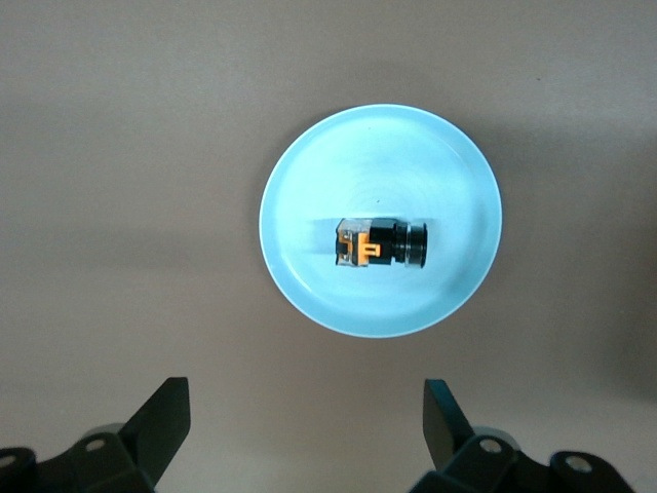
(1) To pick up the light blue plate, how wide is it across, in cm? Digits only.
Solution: 18.5
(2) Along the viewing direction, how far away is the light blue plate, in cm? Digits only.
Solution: 30.5
